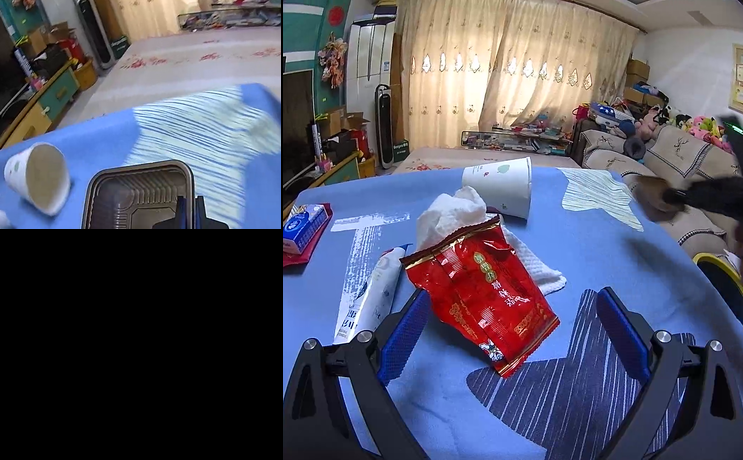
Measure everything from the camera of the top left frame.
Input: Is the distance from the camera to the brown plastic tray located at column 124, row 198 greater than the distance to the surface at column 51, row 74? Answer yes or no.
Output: no
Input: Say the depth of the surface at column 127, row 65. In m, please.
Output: 1.950 m
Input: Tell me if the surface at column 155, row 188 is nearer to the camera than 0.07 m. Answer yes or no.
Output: no
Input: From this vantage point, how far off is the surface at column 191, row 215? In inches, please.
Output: 3.8 in
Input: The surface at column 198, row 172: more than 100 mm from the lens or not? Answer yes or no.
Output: yes
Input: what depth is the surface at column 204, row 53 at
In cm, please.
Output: 165.7 cm
